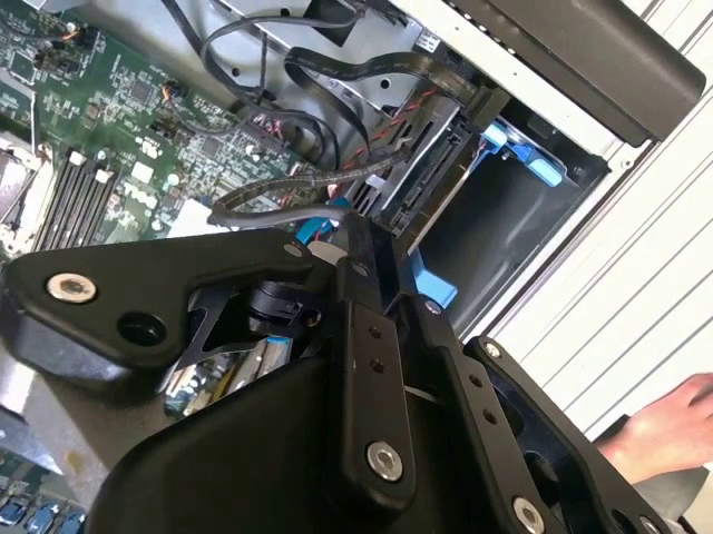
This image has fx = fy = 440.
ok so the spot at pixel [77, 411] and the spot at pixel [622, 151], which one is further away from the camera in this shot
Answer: The spot at pixel [622, 151] sits farther back.
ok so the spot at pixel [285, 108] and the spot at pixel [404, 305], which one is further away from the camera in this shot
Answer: The spot at pixel [285, 108] sits farther back.
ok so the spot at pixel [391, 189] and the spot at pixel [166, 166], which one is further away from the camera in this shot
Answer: The spot at pixel [166, 166] sits farther back.
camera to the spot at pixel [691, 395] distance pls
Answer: 0.533m from the camera.
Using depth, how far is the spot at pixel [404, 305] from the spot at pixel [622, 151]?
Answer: That's roughly 0.123m.
